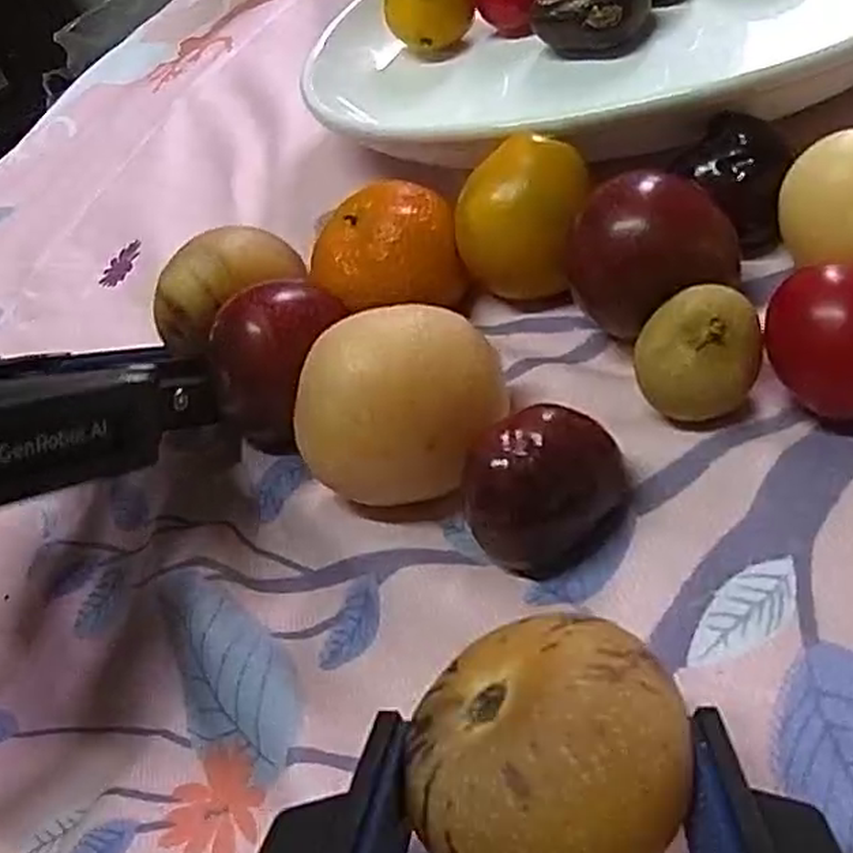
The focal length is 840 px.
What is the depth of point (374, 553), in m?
0.179
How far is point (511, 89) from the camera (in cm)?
27.6
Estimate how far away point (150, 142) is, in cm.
39.2
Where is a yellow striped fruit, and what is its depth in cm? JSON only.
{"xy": [552, 765], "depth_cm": 9.8}
